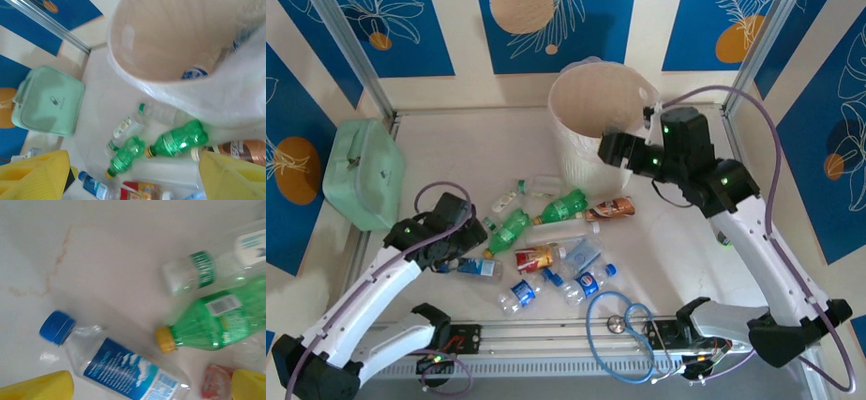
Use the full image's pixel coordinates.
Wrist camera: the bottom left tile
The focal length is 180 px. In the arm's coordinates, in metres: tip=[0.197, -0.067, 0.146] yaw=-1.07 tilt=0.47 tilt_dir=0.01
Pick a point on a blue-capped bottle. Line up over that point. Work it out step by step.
Blue-capped bottle: pixel (126, 378)
Going straight down, the gripper lands at: (126, 337)
Offset right in the picture ≈ -0.007 m
Offset up in the picture ≈ -0.031 m
Picture right, in the arm's axes = (cos(yaw), sin(yaw)) = (cos(-1.07), sin(-1.07)) = (0.480, -0.877)
Picture up, in the arm's axes = (-sin(yaw), cos(yaw)) = (0.877, 0.480)
Move = offset right · picture right + offset up · picture up = -0.007 · (0.480, -0.877) + (-0.031) · (0.877, 0.480) = (-0.031, -0.009) m
Goal = tip + move = (0.197, -0.067) + (-0.031, -0.009) = (0.166, -0.076) m
Length of the move = √((-0.031)² + (-0.009)²) = 0.032 m
Lined up before moving (within 0.02 m)? 0.032 ≥ 0.02, so no
